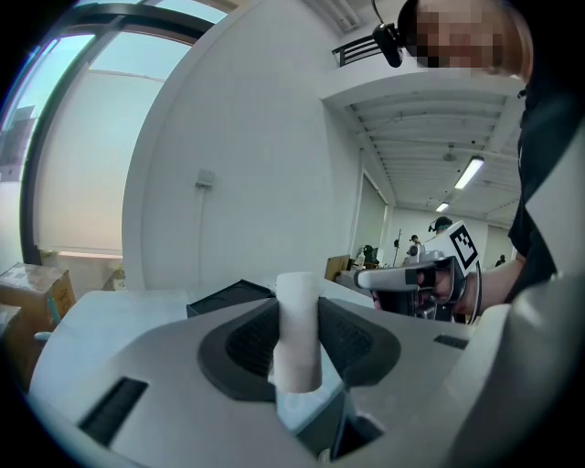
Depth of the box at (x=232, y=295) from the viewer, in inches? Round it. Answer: Approximately 16 in
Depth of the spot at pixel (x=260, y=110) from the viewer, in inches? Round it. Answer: Approximately 29 in
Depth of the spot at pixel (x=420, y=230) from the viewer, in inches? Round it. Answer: Approximately 139 in
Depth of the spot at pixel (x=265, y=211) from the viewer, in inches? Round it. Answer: Approximately 36 in
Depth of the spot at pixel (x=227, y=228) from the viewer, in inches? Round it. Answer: Approximately 29 in
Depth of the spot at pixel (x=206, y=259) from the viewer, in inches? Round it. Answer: Approximately 26 in
